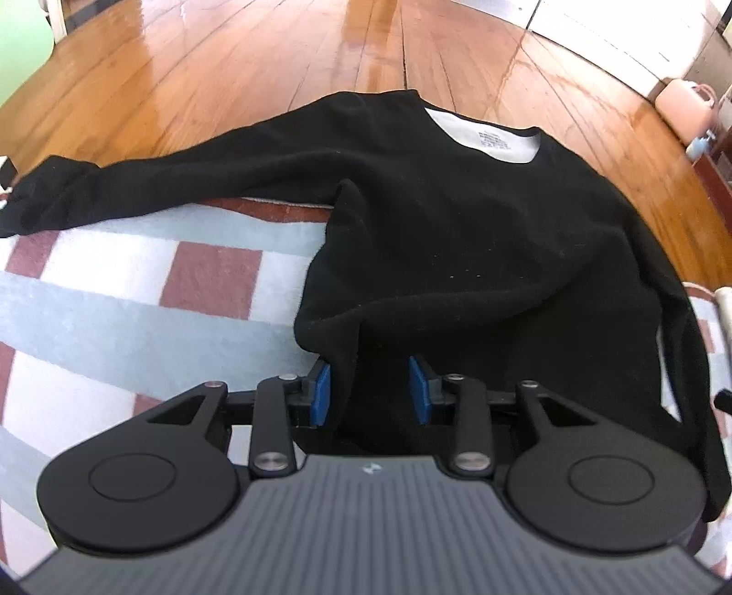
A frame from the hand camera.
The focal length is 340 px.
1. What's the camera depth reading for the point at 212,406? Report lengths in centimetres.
8.3
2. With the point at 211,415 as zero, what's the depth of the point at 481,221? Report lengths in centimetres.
18.5
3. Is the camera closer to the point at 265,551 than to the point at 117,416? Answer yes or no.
yes
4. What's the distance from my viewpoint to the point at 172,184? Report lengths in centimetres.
24.0
